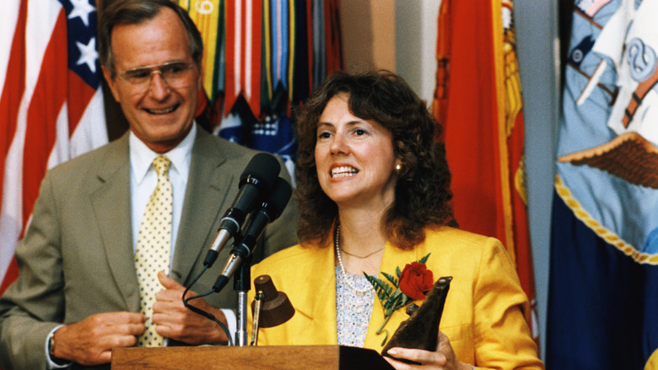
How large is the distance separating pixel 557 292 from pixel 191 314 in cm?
140

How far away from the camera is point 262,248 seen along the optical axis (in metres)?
5.71

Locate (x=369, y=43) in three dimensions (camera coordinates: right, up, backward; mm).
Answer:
(202, 698, -7402)

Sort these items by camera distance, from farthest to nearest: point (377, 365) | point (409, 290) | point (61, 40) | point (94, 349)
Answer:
point (61, 40), point (94, 349), point (409, 290), point (377, 365)

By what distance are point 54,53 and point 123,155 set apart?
76 centimetres

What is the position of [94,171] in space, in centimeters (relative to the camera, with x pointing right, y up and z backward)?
(-92, 5, -586)

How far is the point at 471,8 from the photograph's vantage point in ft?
19.5

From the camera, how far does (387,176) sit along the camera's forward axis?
4.77 meters

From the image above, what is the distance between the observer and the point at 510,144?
5961 millimetres

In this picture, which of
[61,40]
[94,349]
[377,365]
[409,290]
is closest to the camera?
[377,365]

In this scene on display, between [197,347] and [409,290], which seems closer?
[197,347]

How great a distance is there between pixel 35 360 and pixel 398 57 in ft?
9.13

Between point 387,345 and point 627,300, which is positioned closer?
point 387,345

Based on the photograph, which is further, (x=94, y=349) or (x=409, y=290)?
(x=94, y=349)

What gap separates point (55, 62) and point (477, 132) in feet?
6.12

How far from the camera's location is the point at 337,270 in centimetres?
483

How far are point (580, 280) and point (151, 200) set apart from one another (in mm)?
1636

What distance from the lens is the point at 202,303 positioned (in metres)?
5.09

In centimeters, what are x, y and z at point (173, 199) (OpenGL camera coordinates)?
(-59, -6, -569)

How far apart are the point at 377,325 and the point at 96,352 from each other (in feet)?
3.88

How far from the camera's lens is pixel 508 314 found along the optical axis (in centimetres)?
425

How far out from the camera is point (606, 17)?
555 centimetres

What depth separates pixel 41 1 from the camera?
6.42m
